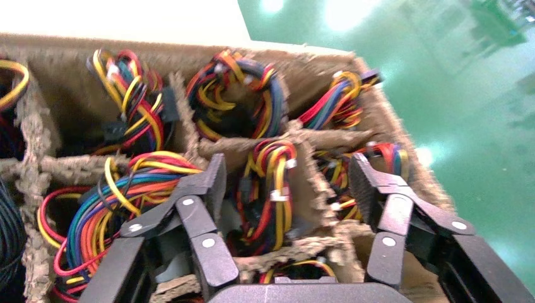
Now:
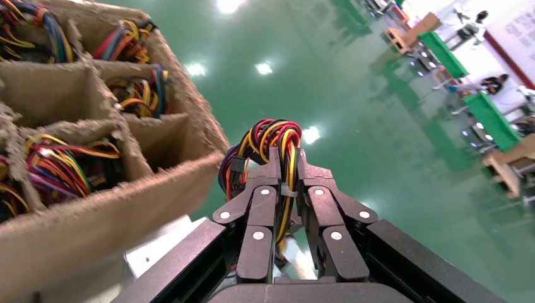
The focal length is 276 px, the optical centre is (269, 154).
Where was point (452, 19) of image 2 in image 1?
out of view
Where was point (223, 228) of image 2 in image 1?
on the gripper
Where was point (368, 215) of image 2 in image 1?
on the gripper
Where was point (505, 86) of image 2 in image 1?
out of view
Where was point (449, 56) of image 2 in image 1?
out of view
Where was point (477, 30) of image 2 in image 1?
out of view
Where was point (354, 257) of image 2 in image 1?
on the gripper
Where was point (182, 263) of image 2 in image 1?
on the gripper
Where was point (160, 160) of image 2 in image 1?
hidden
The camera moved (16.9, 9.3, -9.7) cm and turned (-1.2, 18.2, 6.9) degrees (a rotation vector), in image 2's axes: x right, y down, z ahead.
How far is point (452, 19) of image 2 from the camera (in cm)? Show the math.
In image 1: out of view, so can't triangulate
Depth by eye ≈ 431.6 cm
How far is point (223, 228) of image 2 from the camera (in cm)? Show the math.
In image 1: it moves with the camera, so can't triangulate
Depth by eye ≈ 9.4 cm
